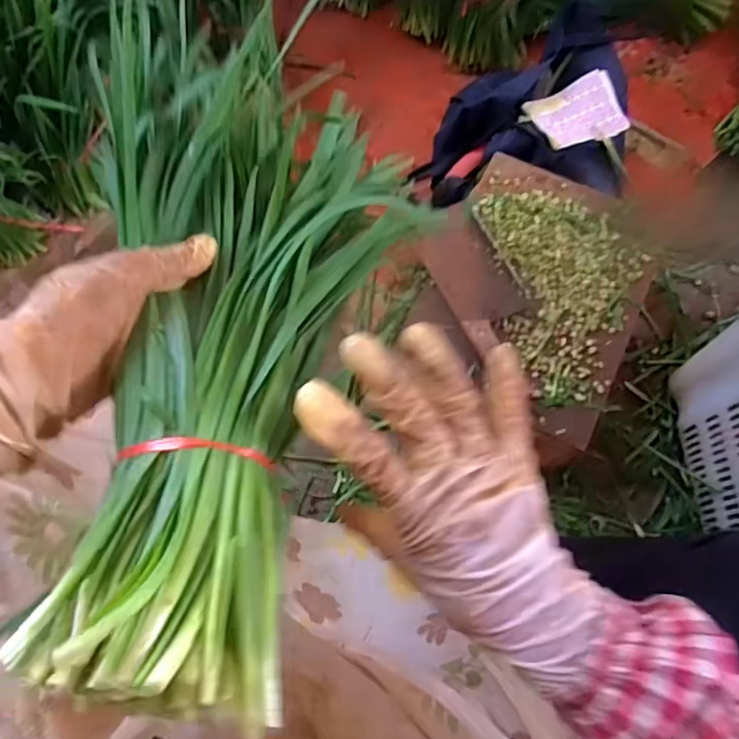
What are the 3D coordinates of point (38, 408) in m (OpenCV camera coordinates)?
(-0.151, 0.018, 0.240)

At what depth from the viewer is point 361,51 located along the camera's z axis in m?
1.087

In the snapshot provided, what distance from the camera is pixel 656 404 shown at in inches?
33.72

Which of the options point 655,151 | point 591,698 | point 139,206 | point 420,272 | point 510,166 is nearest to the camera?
point 591,698

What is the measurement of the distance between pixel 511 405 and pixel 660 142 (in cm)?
92.6

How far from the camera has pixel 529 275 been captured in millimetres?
775

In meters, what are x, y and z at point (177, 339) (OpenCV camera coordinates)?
(-0.093, -0.014, 0.261)

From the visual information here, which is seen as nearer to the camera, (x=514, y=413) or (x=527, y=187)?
(x=514, y=413)

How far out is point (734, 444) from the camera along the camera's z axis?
70.8 cm

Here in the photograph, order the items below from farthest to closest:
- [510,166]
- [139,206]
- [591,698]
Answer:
[510,166] → [139,206] → [591,698]

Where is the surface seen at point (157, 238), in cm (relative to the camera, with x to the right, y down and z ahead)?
(-11.6, -7.1, 29.8)

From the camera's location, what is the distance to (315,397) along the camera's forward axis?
236 mm

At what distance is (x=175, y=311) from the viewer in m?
0.273

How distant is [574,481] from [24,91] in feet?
2.972

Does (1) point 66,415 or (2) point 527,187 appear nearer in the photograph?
(1) point 66,415

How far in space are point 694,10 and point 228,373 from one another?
1.212m

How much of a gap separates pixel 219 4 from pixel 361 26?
34.3 cm

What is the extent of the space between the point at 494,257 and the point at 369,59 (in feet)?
1.797

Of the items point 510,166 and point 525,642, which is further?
point 510,166

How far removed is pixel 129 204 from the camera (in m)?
0.294

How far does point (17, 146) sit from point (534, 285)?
2.503 feet

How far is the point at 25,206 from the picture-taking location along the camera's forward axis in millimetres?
892

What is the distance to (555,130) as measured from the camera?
846 millimetres
